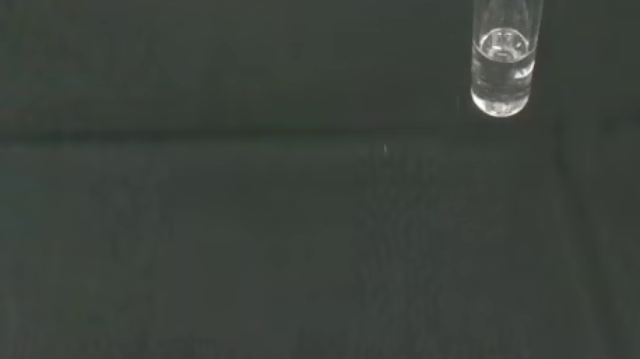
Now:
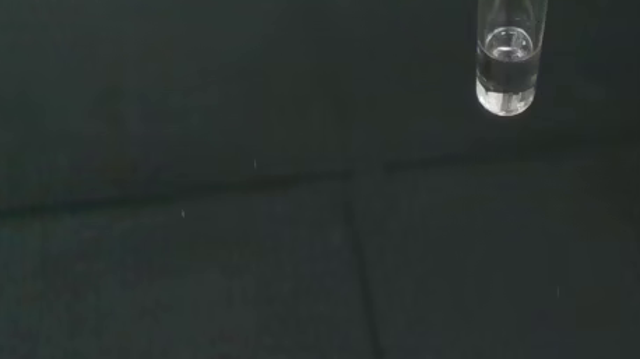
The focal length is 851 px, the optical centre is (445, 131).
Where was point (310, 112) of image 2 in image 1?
hidden
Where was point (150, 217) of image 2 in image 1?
[350, 149]
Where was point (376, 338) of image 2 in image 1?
[604, 300]
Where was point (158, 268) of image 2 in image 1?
[362, 202]
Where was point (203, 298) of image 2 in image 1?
[411, 237]
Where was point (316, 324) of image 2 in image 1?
[535, 277]
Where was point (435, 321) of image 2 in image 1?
out of view
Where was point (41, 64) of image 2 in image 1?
out of view
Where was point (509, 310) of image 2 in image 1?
out of view
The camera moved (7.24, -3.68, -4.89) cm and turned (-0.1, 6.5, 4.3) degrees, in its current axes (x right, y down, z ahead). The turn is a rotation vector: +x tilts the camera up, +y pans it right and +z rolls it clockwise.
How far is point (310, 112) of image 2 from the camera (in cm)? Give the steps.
Same point in image 1: hidden, so can't triangulate
Depth: about 60.4 cm
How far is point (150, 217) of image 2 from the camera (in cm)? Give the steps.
Same point in image 1: (350, 149)
Lens distortion: small
Corrected for the turn = (350, 149) rotated by (0.1, -6.5, -4.3) degrees = (252, 159)
Shift in x = 252 - 150 = 102 px
Pixels from centre = 252 - 445 = -193 px
Depth = (focal length * move right - pixels from centre * move ahead) / shift = (851 * 7.24 - (-193) * (-4.89)) / 102 = (6161.24 - 943.77) / 102 = 5217.47 / 102 = 51.2 cm
